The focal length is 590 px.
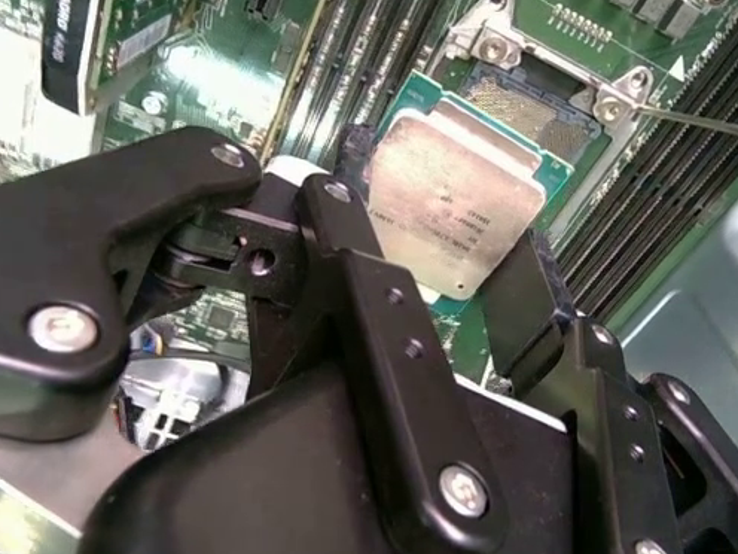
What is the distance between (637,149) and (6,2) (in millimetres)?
222

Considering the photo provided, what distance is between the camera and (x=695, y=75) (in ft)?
0.638

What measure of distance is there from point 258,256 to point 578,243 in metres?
0.160

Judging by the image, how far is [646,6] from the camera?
17.9cm

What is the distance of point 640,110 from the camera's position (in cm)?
19.8

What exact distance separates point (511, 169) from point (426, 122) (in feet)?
0.078

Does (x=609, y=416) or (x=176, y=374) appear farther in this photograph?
(x=176, y=374)

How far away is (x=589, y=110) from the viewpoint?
0.202 metres

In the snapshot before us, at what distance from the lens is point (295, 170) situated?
0.422 ft

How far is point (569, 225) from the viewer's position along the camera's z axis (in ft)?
0.754

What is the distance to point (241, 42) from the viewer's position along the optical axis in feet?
0.662

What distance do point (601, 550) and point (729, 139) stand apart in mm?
185

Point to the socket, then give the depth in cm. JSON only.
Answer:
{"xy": [531, 103], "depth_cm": 20.2}

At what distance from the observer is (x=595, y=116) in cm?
20.1

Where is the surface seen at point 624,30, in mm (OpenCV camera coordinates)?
(83, -81, 189)

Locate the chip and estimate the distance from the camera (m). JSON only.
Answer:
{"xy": [459, 207], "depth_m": 0.145}

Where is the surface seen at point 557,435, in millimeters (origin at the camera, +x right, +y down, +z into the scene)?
(31, 26, 95)

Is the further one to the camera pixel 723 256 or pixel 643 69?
pixel 723 256

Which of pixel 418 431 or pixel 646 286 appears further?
pixel 646 286
